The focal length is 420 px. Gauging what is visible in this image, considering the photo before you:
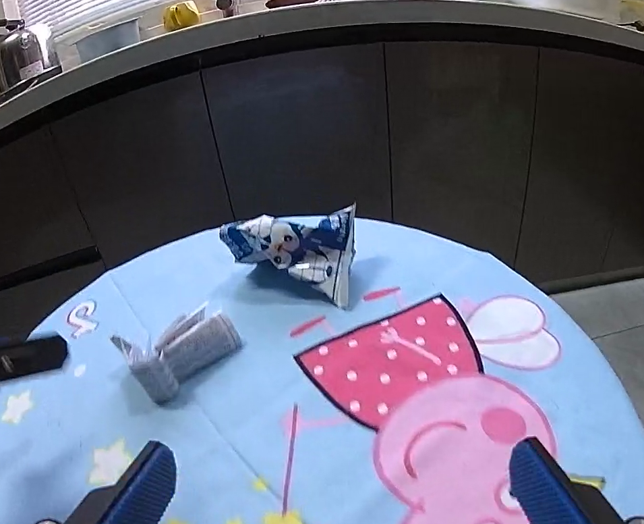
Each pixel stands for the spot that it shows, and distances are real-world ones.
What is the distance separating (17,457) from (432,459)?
12.27 inches

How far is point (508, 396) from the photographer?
236 mm

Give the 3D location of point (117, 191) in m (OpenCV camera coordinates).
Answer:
(-0.428, -0.160, 0.794)

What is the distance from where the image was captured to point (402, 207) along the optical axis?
899 mm

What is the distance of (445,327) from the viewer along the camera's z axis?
29.4 cm

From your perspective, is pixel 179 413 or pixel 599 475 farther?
pixel 179 413

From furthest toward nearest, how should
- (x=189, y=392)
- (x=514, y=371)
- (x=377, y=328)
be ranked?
(x=377, y=328), (x=189, y=392), (x=514, y=371)

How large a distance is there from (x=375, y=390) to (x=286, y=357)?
71 mm

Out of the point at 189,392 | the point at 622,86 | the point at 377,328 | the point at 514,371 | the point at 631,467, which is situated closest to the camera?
the point at 631,467

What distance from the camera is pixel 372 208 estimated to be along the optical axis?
0.894m

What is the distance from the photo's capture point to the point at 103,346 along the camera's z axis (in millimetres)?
331

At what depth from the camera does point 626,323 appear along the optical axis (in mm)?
965

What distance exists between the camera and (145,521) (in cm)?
8.3

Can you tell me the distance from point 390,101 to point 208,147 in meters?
0.359

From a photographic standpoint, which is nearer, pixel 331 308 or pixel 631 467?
pixel 631 467

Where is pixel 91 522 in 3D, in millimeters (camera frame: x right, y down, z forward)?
(-51, 53, 66)

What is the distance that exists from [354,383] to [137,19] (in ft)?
4.165

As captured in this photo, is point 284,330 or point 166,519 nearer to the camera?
point 166,519

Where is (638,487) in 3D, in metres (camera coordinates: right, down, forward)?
(0.185, 0.123, 0.161)

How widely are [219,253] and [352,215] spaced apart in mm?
154

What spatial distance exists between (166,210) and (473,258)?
67.6 cm

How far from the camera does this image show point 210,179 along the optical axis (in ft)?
2.667

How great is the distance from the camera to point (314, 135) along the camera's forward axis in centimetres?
78.9
